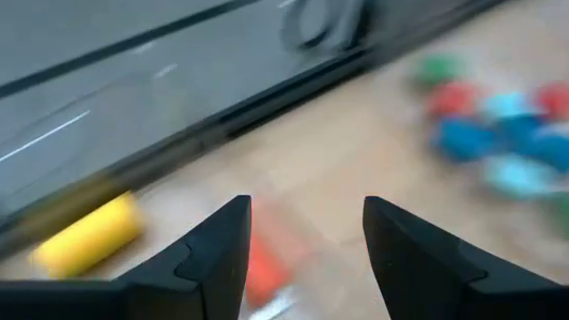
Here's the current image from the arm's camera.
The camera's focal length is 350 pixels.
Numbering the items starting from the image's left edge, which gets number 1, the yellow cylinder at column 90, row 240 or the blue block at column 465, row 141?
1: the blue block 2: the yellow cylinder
2: the yellow cylinder
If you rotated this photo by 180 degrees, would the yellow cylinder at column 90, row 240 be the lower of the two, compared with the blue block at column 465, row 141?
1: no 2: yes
1: no
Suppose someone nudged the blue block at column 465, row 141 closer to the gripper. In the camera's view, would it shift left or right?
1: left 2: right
1: left
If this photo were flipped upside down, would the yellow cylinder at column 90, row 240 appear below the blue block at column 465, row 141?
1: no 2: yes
1: no
